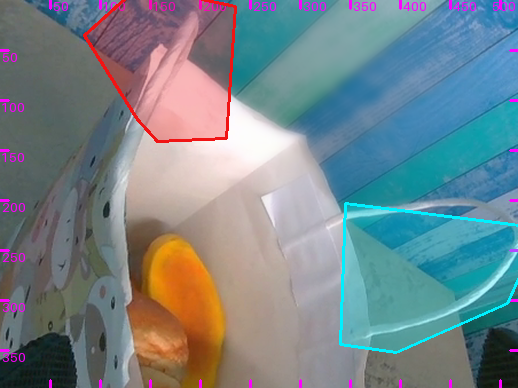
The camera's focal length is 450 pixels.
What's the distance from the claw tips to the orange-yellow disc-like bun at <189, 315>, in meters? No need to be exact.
0.22 meters.
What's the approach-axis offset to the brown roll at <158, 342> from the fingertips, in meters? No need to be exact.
Roughly 0.10 meters.
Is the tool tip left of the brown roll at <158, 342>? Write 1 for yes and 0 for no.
0
